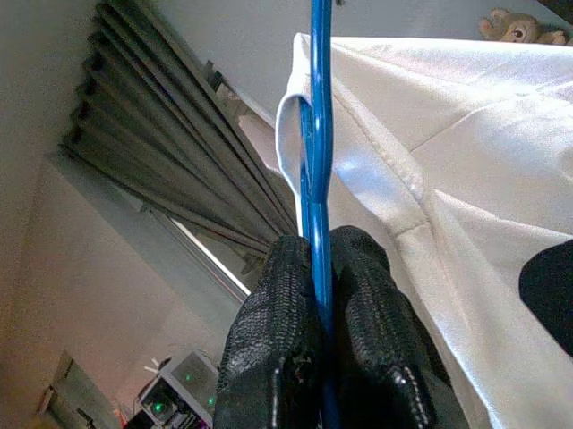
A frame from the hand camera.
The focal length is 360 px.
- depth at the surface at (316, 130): 75 mm
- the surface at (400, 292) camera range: 74 mm
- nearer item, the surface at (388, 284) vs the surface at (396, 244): the surface at (388, 284)
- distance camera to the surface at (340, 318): 69 mm
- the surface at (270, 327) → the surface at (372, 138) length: 87 mm
